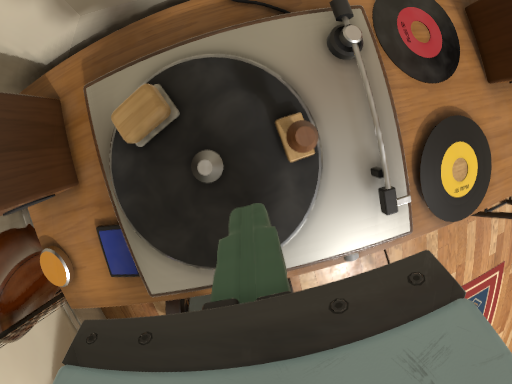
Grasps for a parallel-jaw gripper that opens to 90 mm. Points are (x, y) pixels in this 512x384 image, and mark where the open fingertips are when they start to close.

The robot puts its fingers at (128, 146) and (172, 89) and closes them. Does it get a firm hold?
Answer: Yes

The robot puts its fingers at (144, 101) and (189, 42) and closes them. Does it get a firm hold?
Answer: No

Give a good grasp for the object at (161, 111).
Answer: [[133, 84], [164, 148]]

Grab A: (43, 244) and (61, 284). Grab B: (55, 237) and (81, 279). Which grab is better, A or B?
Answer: A

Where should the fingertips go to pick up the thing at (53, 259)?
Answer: [[46, 244], [72, 284]]

